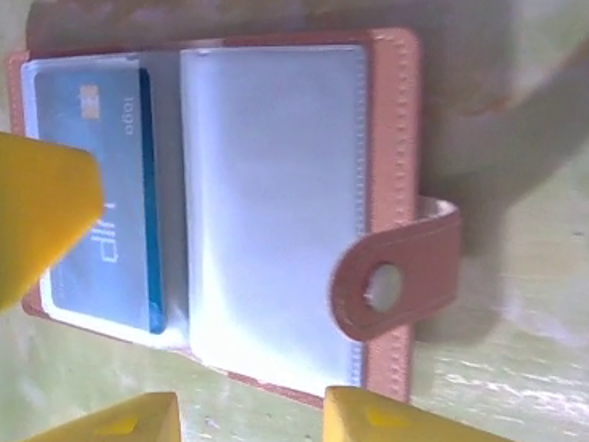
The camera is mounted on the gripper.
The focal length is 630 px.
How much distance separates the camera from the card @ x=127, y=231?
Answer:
approximately 7.8 in
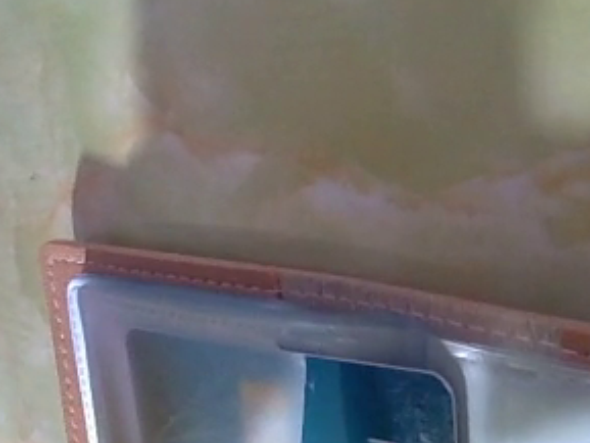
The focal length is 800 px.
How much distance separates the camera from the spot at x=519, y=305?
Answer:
approximately 3.4 in
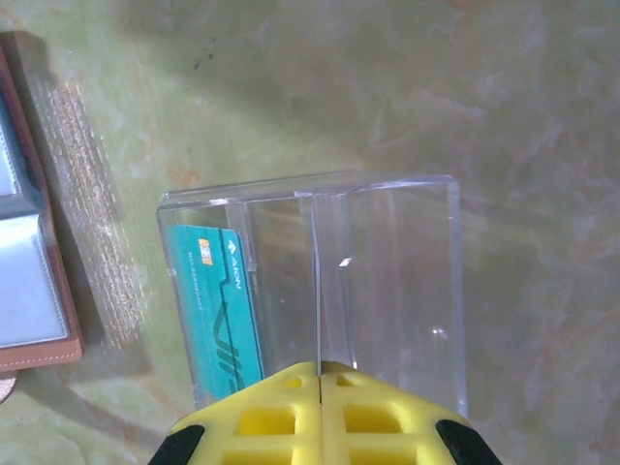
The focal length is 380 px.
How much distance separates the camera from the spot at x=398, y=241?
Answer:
approximately 7.0 in
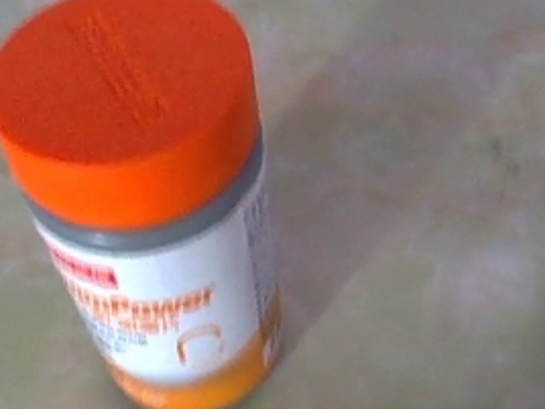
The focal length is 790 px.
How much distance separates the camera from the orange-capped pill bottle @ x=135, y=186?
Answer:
approximately 5.6 in
